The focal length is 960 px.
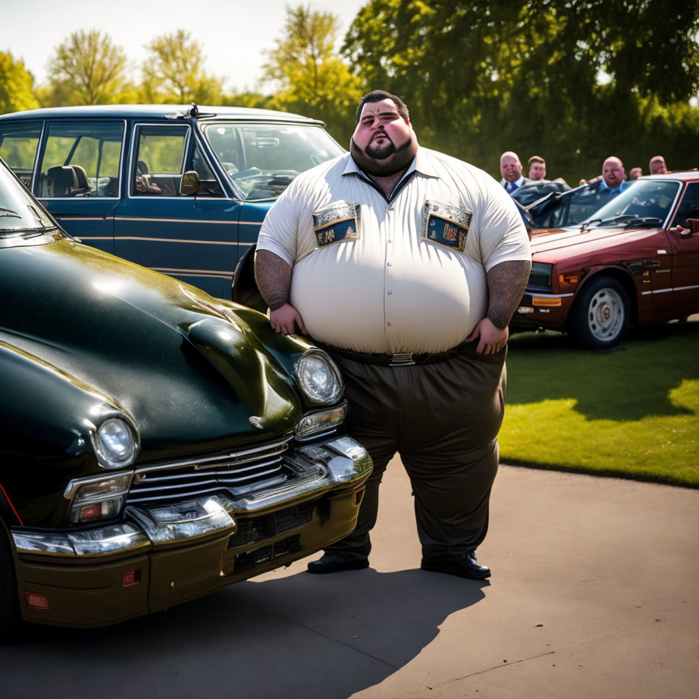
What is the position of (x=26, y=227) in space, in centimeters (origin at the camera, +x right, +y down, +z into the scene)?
(-146, -55, 435)

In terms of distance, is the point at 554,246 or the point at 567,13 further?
the point at 567,13

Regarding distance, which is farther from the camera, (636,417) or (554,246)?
(554,246)

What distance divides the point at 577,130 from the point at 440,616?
1103 inches

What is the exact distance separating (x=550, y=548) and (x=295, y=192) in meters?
2.09

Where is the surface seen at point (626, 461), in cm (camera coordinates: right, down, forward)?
(173, 70, 599)

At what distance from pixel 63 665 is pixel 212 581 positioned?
59 centimetres

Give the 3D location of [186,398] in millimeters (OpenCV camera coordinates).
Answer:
(-587, 178, 3467)

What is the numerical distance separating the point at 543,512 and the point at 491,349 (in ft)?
4.76

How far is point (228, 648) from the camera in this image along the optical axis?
3.48 meters

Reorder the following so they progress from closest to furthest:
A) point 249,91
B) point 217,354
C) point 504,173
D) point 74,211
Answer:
point 217,354, point 74,211, point 504,173, point 249,91

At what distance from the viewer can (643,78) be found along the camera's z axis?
93.1ft

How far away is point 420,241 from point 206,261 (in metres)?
4.20

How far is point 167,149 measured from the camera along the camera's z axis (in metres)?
8.45

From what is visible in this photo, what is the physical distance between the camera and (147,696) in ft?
10.1

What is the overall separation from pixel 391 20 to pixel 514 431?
3217 cm

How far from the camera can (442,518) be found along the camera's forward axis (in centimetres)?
432

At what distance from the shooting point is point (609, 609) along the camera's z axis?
12.7 ft

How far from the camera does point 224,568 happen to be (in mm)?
3332

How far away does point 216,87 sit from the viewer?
49406 mm

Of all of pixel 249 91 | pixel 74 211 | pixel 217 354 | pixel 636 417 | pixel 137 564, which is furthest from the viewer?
pixel 249 91

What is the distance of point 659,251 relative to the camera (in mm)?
9938

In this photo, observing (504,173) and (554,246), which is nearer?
(554,246)
